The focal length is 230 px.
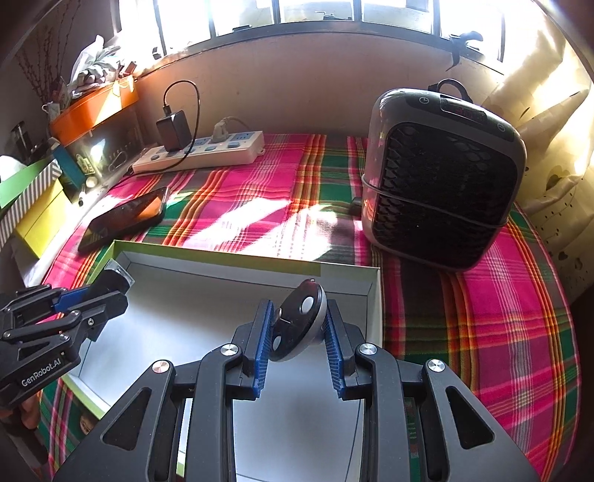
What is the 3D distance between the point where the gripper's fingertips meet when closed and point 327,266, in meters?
0.034

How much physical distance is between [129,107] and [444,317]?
67.8cm

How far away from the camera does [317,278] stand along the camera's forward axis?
15.1cm

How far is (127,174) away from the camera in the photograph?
36.9 cm

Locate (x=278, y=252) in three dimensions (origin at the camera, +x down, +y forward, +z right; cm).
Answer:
(0.3, 19.6, -1.5)

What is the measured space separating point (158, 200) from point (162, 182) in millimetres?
80

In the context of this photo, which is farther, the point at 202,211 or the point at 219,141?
the point at 219,141

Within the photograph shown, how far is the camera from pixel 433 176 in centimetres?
11.7

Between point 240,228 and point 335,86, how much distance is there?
0.305 m

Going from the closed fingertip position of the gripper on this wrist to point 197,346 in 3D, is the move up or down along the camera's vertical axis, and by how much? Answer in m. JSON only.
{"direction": "down", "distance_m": 0.034}

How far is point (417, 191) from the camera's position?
0.128 meters

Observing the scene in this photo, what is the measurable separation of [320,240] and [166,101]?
19.54 inches

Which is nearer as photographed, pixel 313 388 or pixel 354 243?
pixel 313 388

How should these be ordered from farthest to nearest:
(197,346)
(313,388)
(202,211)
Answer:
(202,211) > (197,346) > (313,388)

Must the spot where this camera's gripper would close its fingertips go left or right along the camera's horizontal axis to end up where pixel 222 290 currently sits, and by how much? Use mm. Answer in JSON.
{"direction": "left", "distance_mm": 58}

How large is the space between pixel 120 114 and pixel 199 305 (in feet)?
1.717

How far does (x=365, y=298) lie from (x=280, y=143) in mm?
296

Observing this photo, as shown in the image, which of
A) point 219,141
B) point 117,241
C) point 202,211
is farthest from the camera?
point 219,141

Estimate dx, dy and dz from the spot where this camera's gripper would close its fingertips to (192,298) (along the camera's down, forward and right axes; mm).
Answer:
(4, 39, -83)

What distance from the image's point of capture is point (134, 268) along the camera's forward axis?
19.3 centimetres

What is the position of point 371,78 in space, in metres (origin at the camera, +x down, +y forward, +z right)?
(-0.284, 0.289, 0.127)

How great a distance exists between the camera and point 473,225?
120 mm

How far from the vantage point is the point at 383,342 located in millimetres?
137

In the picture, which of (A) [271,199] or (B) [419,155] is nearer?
(B) [419,155]

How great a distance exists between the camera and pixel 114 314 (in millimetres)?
125

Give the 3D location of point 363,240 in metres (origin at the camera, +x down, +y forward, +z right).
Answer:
(-0.008, 0.198, 0.061)

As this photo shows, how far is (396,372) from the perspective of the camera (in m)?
0.062
